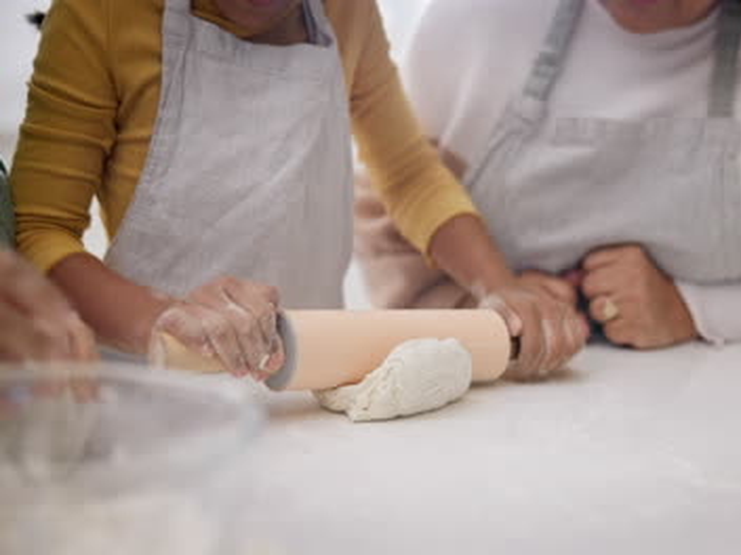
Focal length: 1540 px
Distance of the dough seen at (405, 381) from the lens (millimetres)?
~1457 mm
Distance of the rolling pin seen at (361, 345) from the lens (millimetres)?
~1483 mm
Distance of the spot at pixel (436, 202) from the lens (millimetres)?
~1839 mm
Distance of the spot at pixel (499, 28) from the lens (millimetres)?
~1903 mm
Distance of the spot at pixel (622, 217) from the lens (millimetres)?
~1900 mm
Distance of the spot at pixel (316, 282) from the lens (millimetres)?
~1706 mm
